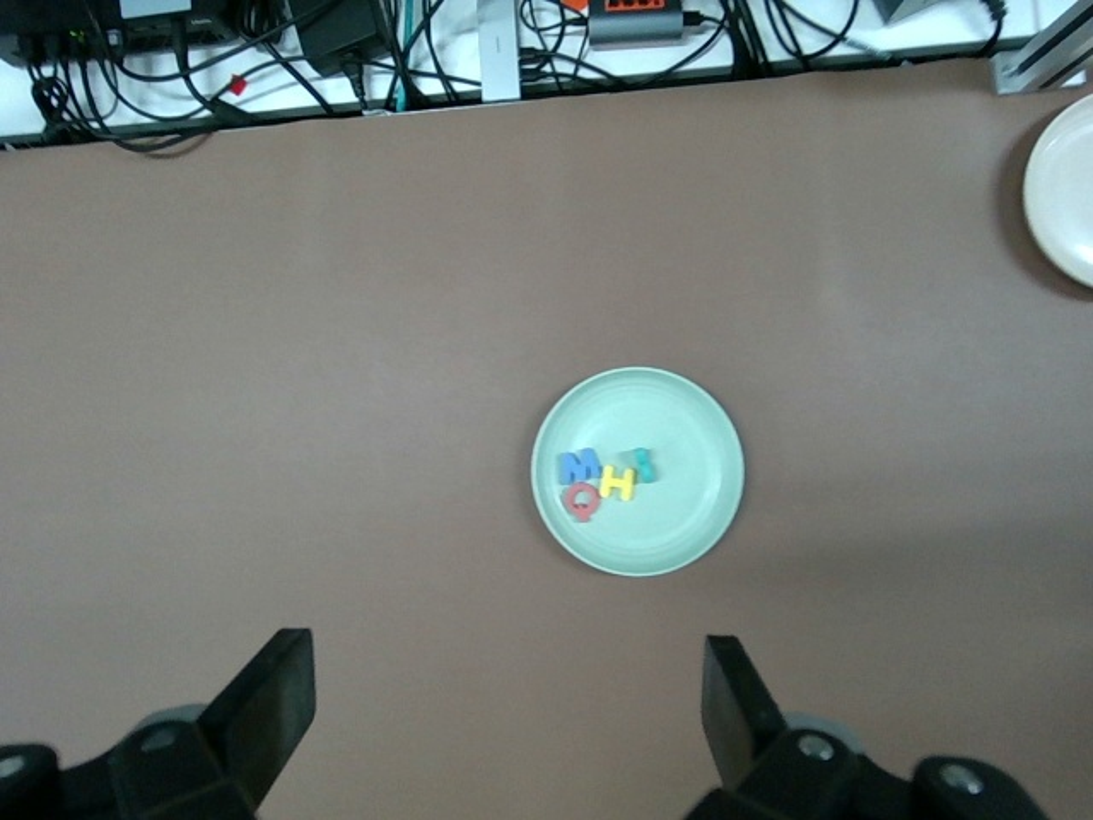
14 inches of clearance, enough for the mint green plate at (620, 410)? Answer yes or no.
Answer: Yes.
